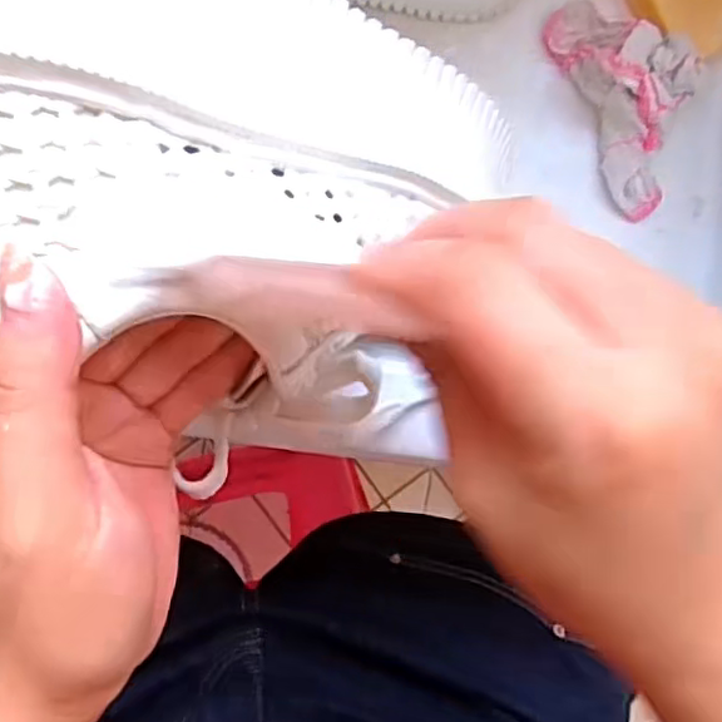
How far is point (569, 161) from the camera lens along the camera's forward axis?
0.449m

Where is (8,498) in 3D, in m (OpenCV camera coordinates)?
(-0.072, 0.028, 0.150)

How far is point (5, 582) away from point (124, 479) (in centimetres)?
5.8

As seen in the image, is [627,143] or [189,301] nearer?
[189,301]

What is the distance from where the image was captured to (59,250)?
6.38 inches

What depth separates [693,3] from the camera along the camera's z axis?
0.425 meters

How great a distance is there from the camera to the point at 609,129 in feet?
1.437

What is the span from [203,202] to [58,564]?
0.291 feet

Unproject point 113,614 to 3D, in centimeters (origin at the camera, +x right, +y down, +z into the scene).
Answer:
(-5.5, 5.6, 16.4)

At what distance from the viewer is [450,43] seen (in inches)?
17.24

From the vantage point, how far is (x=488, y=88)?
443 mm

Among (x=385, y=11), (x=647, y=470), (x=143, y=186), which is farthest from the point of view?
(x=385, y=11)

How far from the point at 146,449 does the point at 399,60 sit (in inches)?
5.63

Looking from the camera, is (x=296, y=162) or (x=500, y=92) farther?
(x=500, y=92)

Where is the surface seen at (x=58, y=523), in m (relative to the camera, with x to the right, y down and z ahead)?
(-0.063, 0.034, 0.153)

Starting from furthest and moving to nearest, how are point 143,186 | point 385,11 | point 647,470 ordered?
point 385,11, point 143,186, point 647,470

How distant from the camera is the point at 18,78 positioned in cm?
15.1

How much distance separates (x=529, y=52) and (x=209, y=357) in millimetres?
321

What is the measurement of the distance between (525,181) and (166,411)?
31.3 cm

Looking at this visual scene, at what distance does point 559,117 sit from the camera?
44.4 centimetres

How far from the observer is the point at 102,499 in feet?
0.540

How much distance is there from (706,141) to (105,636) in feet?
1.430
